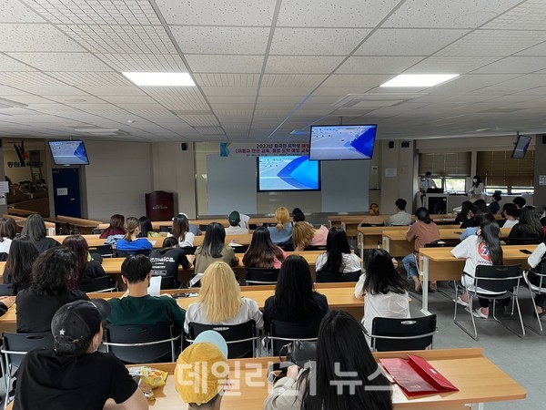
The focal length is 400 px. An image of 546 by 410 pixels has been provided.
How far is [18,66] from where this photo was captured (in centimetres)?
288

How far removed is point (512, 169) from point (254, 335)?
13063mm

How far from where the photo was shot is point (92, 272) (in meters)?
4.02

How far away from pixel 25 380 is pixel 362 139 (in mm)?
5242

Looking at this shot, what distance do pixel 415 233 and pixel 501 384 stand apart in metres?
4.36

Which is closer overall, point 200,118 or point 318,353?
point 318,353

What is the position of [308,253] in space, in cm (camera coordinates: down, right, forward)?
(62, 46, 507)

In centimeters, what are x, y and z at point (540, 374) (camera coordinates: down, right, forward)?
(151, 240, 354)

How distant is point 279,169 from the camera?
1290cm

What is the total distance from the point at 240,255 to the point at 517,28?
3813 mm

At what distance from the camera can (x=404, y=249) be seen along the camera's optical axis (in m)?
6.73

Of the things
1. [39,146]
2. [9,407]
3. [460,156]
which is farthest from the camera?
[460,156]

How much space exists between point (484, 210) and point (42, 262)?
694 cm

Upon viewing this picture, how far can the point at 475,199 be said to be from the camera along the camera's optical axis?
12578 mm

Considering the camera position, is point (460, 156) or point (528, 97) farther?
point (460, 156)

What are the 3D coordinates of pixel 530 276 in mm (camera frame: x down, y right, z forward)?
(846, 3057, 4691)

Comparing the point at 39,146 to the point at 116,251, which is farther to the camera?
the point at 39,146

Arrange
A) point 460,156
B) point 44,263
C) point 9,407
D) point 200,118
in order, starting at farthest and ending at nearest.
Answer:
point 460,156 → point 200,118 → point 44,263 → point 9,407

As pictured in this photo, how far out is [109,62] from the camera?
2812 millimetres

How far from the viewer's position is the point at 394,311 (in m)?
3.05

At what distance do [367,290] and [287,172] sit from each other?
997 cm

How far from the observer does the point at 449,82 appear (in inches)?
148

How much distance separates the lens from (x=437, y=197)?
1245 cm
